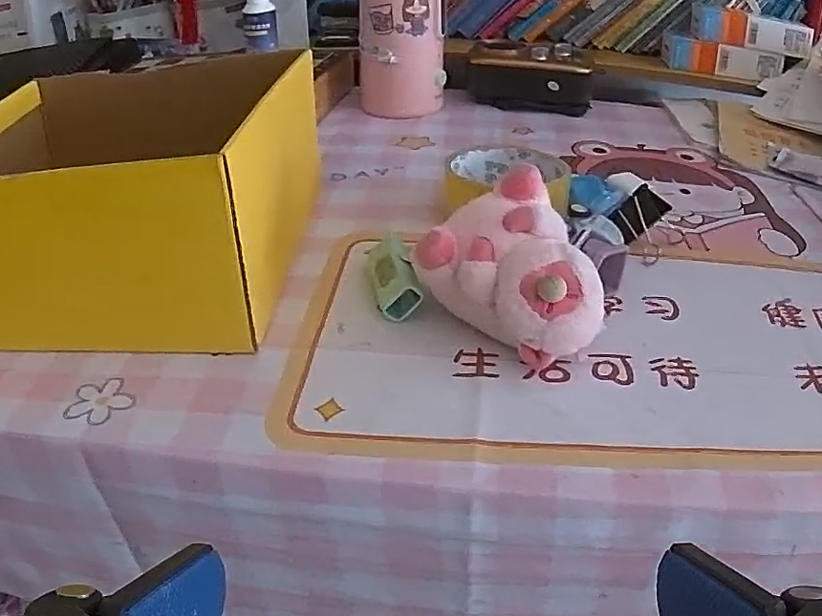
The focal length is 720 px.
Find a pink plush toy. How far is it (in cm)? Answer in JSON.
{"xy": [511, 268], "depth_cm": 35.2}
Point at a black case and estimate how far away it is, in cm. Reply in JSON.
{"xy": [530, 79], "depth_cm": 68.4}
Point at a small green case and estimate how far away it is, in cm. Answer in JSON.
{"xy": [394, 283], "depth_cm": 40.5}
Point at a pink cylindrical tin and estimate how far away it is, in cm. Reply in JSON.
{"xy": [401, 39], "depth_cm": 62.9}
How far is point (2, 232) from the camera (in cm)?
33.2
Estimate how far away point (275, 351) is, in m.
0.386
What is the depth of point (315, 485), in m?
0.324
